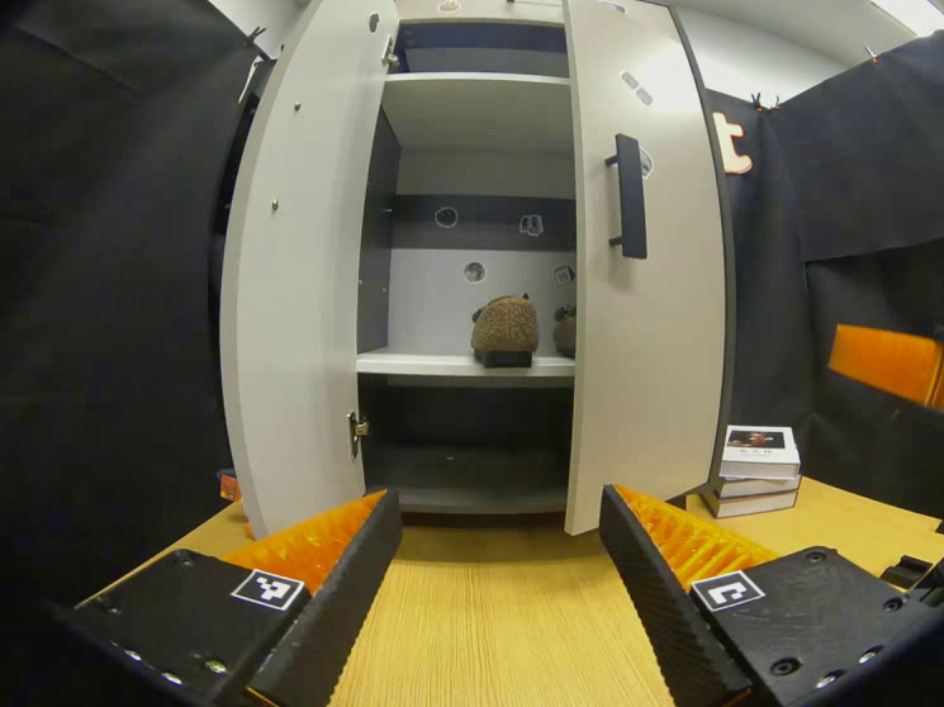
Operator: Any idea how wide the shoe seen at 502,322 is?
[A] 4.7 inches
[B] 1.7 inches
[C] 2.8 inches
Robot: C
